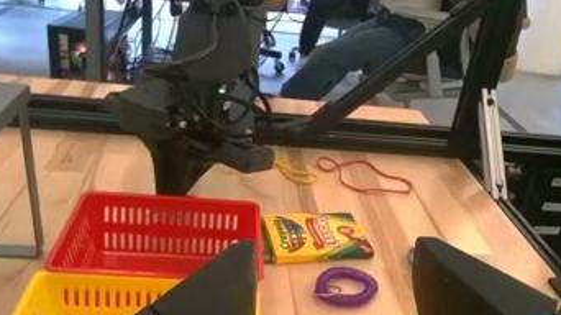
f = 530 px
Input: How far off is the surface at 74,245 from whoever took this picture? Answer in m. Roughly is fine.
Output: 0.42 metres
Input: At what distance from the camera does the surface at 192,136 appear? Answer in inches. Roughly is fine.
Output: 20 inches
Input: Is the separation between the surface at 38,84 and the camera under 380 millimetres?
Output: No
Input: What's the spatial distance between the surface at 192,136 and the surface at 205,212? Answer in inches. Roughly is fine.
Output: 3 inches
